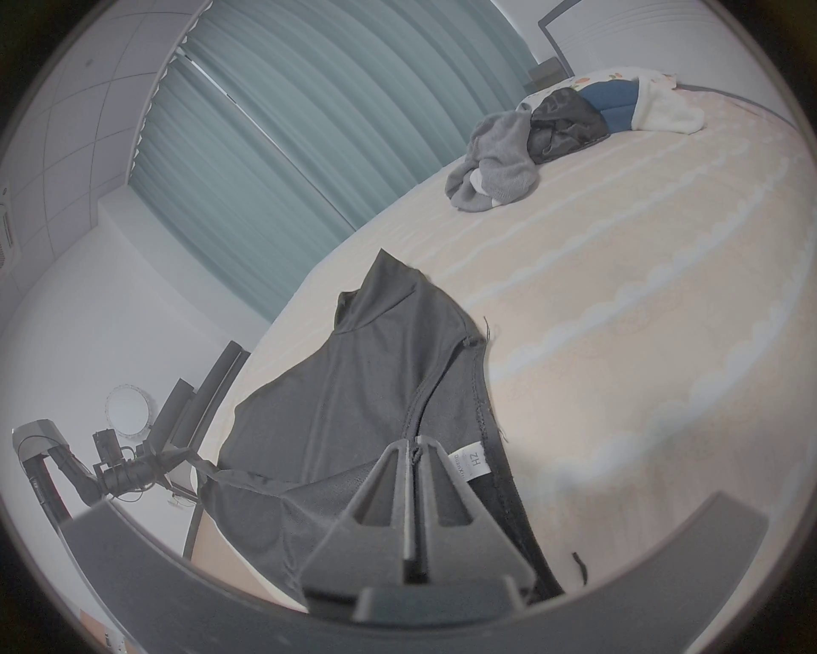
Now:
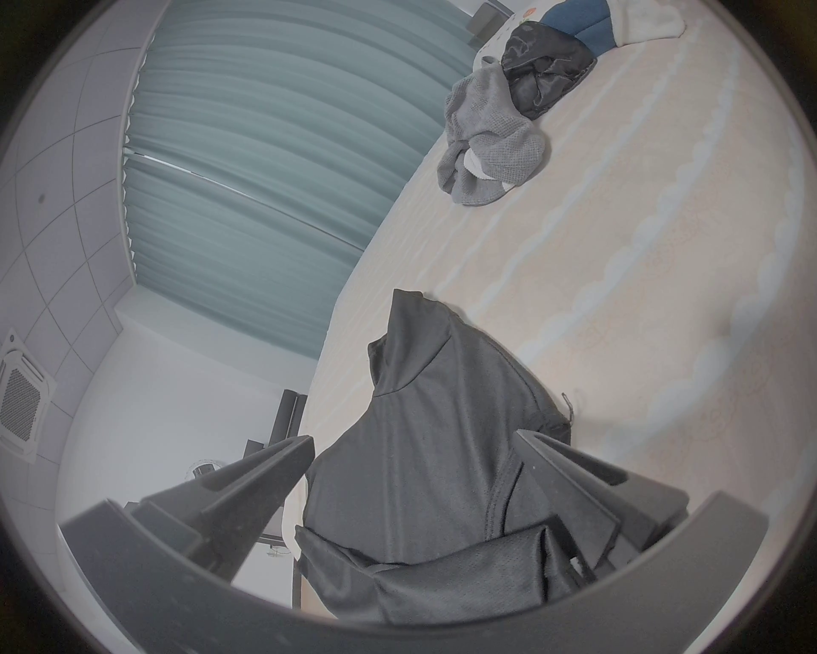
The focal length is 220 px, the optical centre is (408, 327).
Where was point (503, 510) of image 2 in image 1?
[422, 406]
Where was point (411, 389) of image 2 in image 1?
[369, 328]
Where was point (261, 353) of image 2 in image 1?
[221, 297]
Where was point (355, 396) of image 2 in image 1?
[310, 340]
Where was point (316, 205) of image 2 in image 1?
[328, 172]
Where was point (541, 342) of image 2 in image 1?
[480, 297]
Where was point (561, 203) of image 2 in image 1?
[526, 220]
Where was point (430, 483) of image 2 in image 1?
[364, 395]
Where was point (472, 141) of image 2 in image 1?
[482, 162]
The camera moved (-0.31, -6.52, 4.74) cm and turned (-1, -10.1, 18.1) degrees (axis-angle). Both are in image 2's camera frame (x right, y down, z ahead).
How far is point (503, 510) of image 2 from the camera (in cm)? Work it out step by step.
In image 1: (422, 406)
Lens distortion: too large to triangulate
Estimated depth ≈ 10.3 cm
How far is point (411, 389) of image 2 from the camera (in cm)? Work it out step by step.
In image 1: (369, 328)
Lens distortion: small
With the camera's turn undone = (369, 328) rotated by (1, 10.1, -18.1) degrees = (409, 330)
Disparity in y = 330 - 389 = -59 px
Pixels from centre = 330 - 327 = 3 px
Depth = (focal length · move down - pixels from centre · move ahead) / disparity = (220 · (-6.52) - 3 · 4.74) / (-59) = (-1434.4 - 14.22) / (-59) = -1448.62 / (-59) = 24.6 cm
